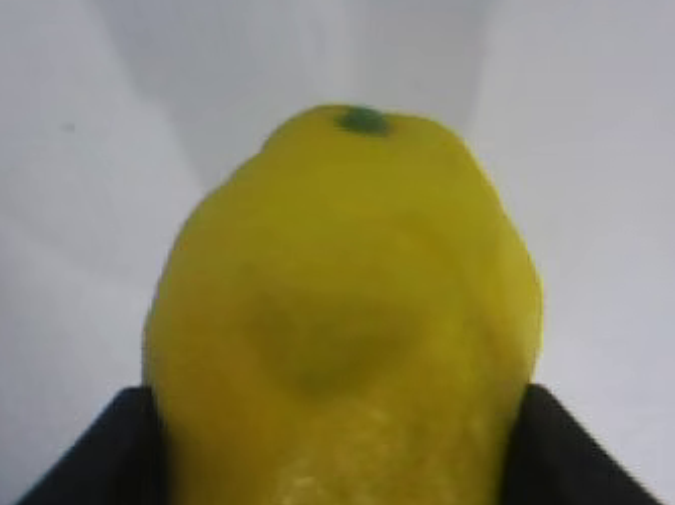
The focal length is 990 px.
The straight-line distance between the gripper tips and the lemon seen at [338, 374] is 2.3 cm.
